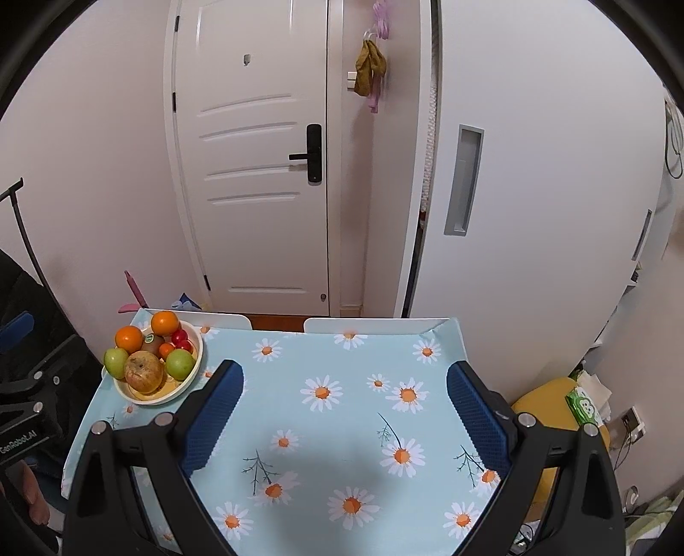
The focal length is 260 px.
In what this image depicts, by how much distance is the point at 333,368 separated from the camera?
0.418 meters

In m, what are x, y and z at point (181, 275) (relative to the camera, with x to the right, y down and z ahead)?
(-0.898, -0.089, 1.260)

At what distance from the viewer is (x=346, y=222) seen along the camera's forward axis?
1246 mm

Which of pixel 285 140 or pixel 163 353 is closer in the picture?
pixel 163 353

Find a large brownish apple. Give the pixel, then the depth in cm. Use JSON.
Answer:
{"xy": [145, 371], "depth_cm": 31.2}

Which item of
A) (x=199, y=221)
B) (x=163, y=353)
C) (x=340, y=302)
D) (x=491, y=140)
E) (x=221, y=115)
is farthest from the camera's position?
(x=340, y=302)

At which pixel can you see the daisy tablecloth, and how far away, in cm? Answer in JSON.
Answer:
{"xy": [342, 427], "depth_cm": 33.1}

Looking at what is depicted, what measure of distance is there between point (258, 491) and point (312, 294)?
129.3 cm

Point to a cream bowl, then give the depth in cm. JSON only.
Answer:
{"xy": [187, 382], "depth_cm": 33.8}

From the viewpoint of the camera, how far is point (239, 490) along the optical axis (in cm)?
24.2

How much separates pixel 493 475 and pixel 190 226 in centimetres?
156.0

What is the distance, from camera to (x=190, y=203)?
3.815 feet

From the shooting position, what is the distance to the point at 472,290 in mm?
512

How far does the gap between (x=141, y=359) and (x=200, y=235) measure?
1138 millimetres

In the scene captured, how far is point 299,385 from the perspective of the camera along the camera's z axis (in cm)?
38.9

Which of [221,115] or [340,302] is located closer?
[221,115]

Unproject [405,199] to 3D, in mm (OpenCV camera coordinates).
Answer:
(112, -164, 436)

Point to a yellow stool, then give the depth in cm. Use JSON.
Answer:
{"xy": [551, 406], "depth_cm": 60.8}

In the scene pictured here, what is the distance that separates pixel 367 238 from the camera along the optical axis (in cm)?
129.6

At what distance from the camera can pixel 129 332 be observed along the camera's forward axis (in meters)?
0.358

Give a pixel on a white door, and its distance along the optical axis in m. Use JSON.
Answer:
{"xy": [252, 170], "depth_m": 1.087}

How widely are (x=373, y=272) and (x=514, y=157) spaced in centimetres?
70.1
